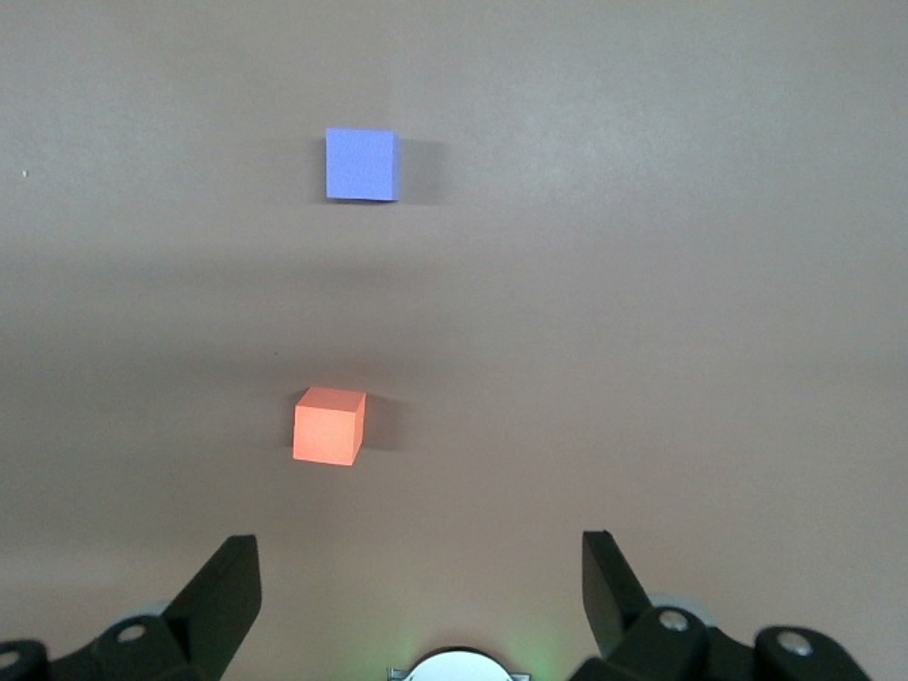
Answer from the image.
Operator: what side of the orange block located at 329,417 is the gripper on, horizontally speaking, in this image?
Robot: right
Operator: Given a maximum fingertip travel of 0.6 m, is the blue block located at 361,170 out of reach of the gripper? Answer yes or no.
Robot: No
Operator: For reaching the orange block located at 329,417, does the blue block located at 361,170 go up or down in the picture?
Robot: down
